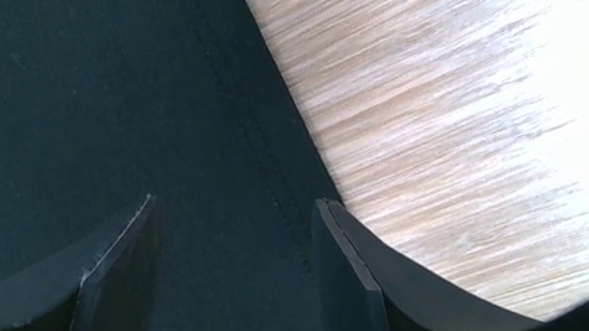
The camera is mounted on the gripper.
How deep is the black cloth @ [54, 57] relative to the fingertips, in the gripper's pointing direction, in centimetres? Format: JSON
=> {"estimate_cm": 7.4}
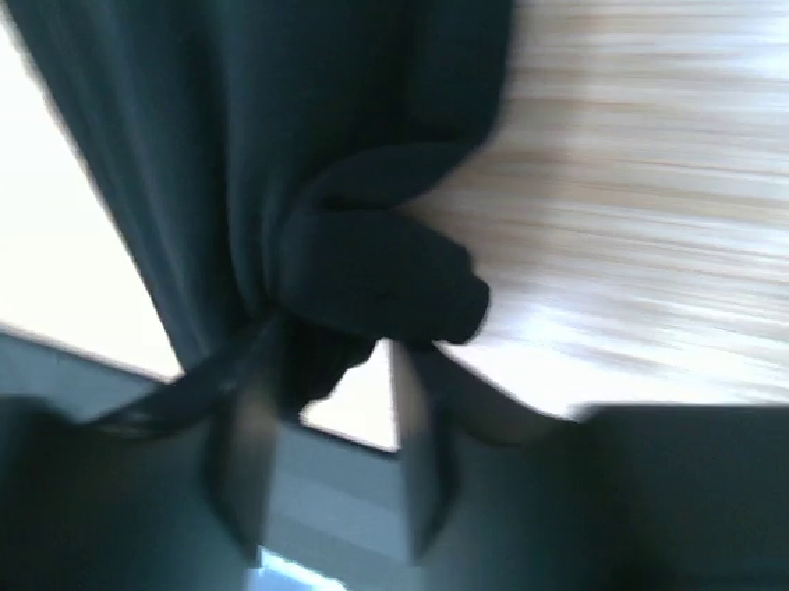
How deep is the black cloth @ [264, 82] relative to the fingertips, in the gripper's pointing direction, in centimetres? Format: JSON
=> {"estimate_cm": 2.8}
